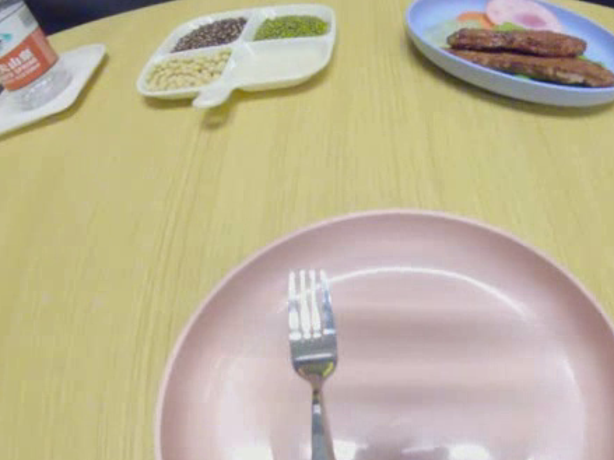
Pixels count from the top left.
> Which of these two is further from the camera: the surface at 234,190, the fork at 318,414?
That would be the surface at 234,190.
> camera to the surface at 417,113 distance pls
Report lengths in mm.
Around 297 mm.
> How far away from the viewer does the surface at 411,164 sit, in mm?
Maybe 266 mm.
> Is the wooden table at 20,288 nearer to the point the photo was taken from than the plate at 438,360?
no
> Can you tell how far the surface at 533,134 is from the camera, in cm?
About 27.8 cm from the camera.
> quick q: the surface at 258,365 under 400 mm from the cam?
yes
